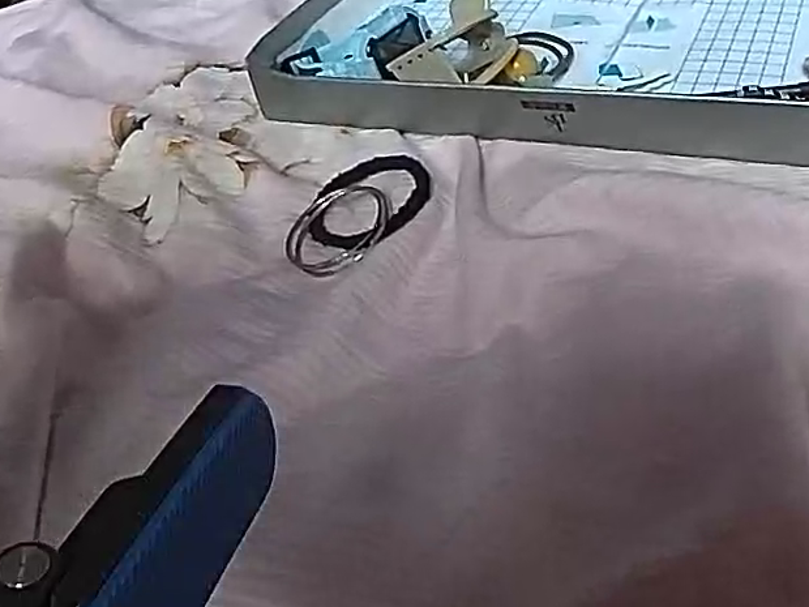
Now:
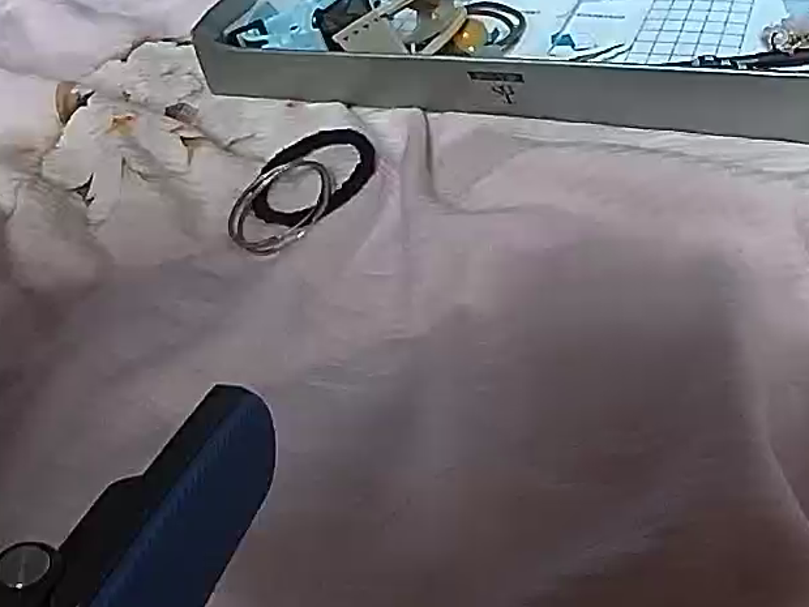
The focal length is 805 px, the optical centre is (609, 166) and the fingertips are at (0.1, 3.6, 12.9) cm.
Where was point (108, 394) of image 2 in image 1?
[171, 409]
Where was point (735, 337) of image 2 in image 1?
[778, 355]
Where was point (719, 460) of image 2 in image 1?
[763, 470]
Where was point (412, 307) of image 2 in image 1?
[467, 327]
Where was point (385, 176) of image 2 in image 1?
[440, 202]
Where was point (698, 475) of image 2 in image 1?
[743, 485]
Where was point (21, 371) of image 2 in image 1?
[84, 386]
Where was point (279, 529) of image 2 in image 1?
[335, 536]
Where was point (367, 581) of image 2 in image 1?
[424, 584]
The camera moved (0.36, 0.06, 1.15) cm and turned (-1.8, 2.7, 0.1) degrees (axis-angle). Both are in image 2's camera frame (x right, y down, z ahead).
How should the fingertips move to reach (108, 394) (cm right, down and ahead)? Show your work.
Match in image 1: (171, 409)
Lens distortion: too large to triangulate
Depth ≈ 19.0 cm
Right of the camera ≈ -14.2 cm
Down from the camera ≈ 6.5 cm
From the fingertips = (right, down, depth) - fingertips = (-14.2, 6.5, 19.0) - (0.1, 3.6, 12.9) = (-14.3, 2.9, 6.1) cm
Between the fingers? no
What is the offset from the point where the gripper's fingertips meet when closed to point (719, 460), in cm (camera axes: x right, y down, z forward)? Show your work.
Match in image 1: (763, 470)
Lens distortion: too large to triangulate
Depth ≈ 18.0 cm
Right of the camera ≈ 2.6 cm
Down from the camera ≈ 6.9 cm
From the fingertips = (right, down, depth) - fingertips = (2.6, 6.9, 18.0) - (0.1, 3.6, 12.9) = (2.5, 3.3, 5.1) cm
Between the fingers? no
